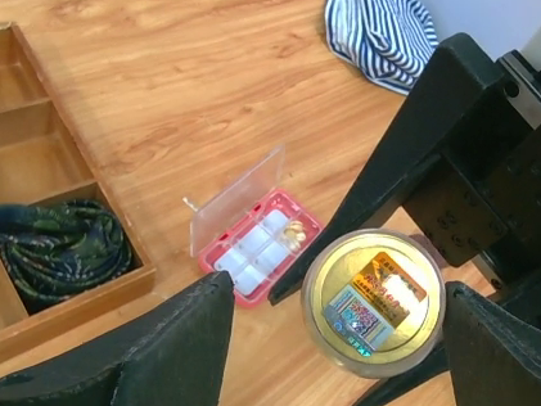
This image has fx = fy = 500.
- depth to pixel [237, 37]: 598 mm
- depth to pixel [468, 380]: 110 mm
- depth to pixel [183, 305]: 119 mm
